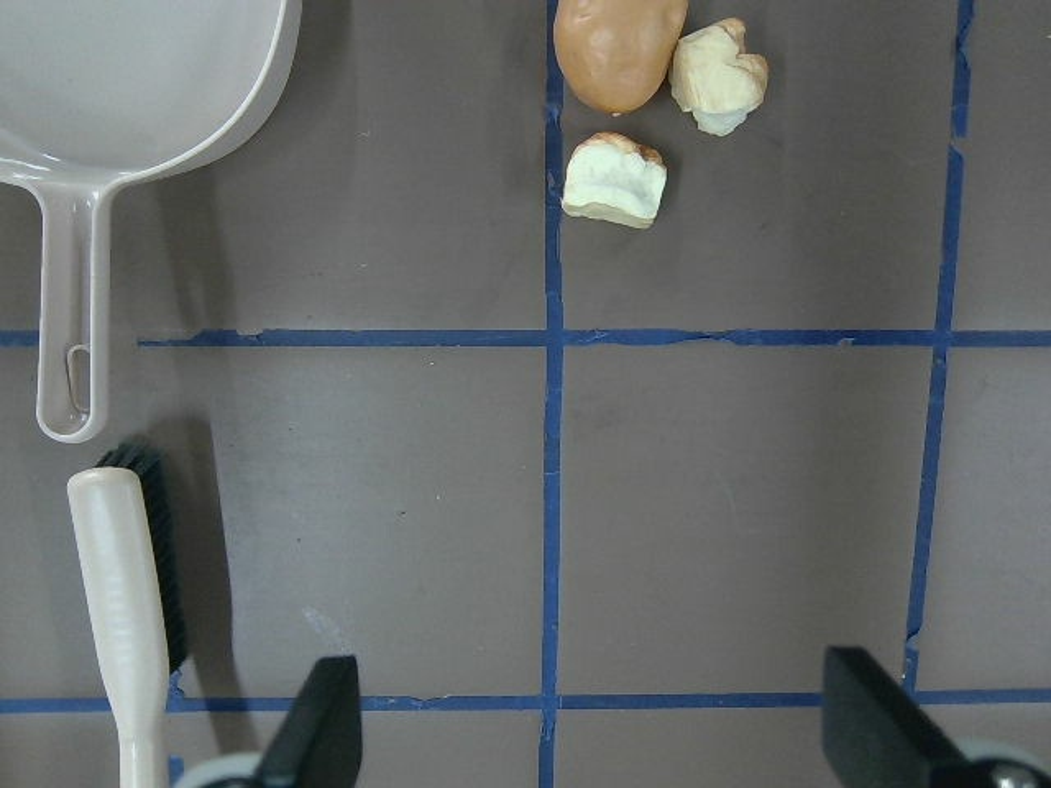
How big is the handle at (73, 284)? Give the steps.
Real span ~ 12.8 cm
Endpoints: (73, 187), (73, 442)
Span in pixels = 442 - 187 = 255 px
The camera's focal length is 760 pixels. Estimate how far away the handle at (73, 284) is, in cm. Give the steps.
Distance from the camera = focal length * real span / span in pixels = 760 * 12.8 / 255 = 38.1 cm
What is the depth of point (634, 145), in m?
0.422
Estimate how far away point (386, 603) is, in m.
0.487
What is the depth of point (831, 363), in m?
0.468
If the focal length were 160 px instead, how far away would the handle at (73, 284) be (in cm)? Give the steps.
Distance from the camera = focal length * real span / span in pixels = 160 * 12.8 / 255 = 8.0 cm
